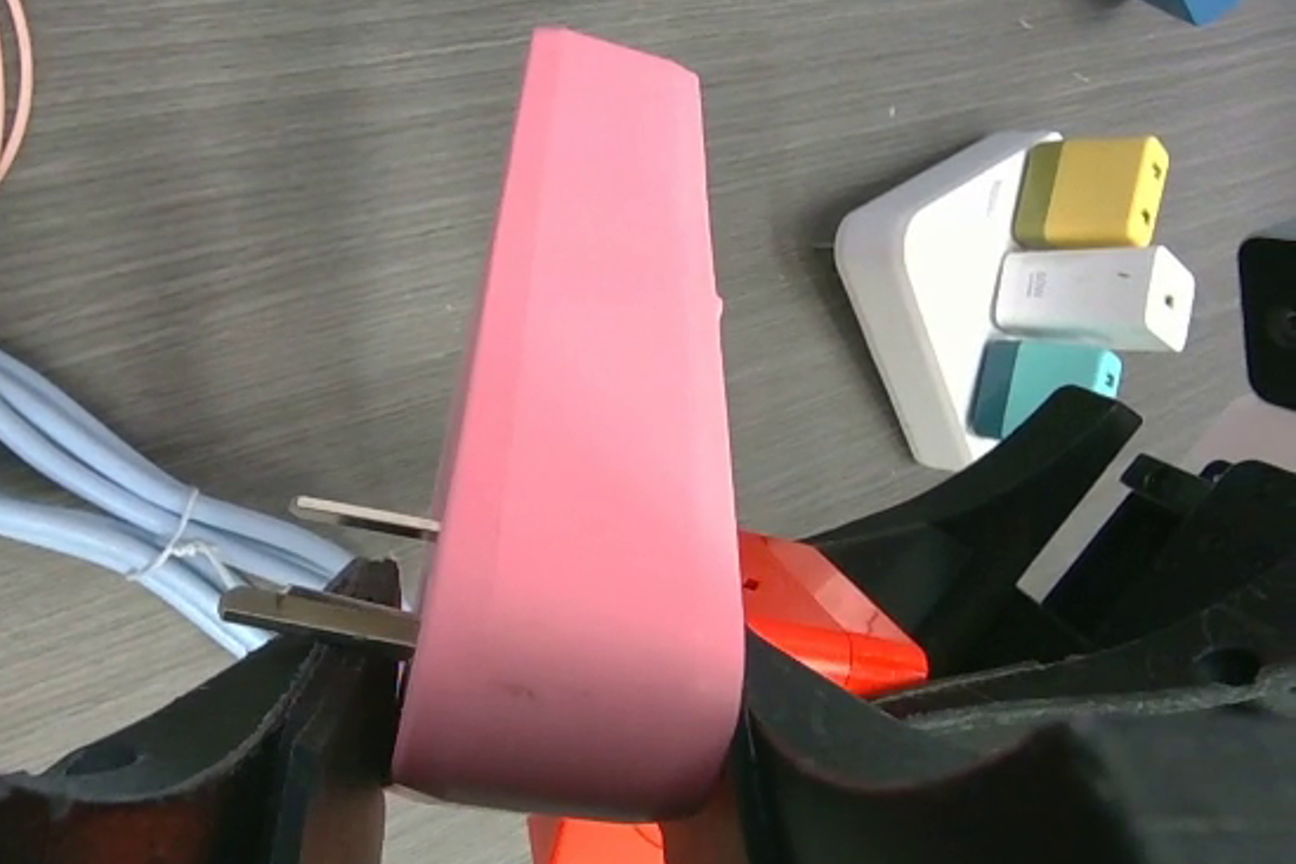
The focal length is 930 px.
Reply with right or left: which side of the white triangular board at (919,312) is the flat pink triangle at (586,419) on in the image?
Left.
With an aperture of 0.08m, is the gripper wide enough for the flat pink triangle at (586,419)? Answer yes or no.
Yes.
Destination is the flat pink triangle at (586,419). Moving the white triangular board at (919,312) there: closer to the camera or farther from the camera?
Closer.
